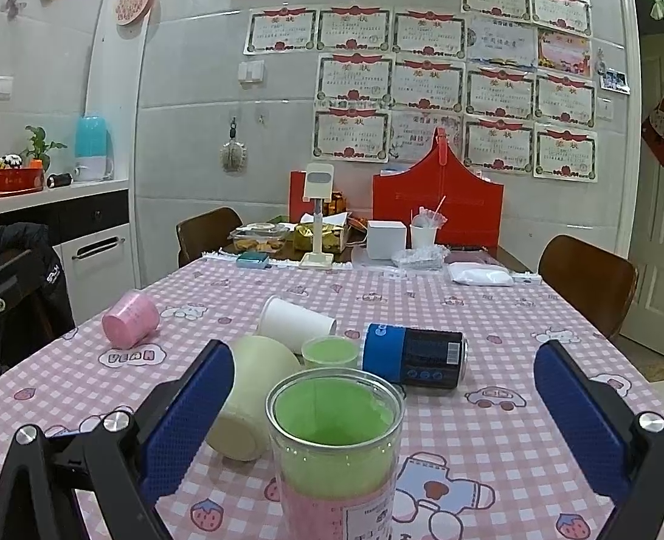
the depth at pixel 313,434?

about 208 millimetres

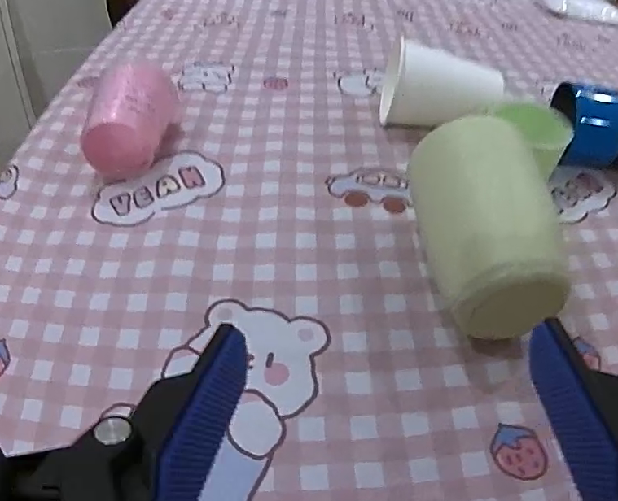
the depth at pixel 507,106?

about 344 millimetres

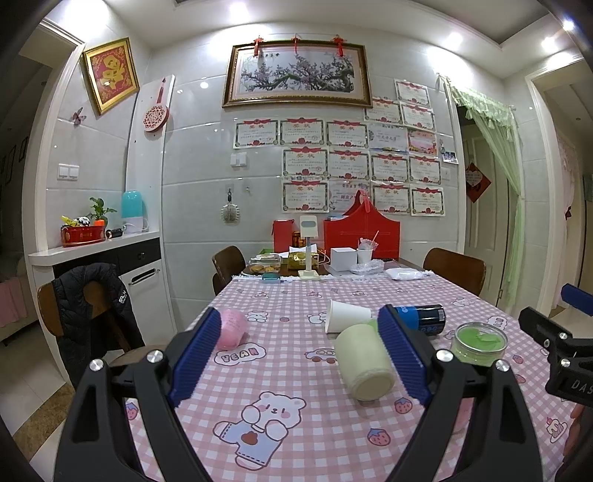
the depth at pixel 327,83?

about 1198 millimetres

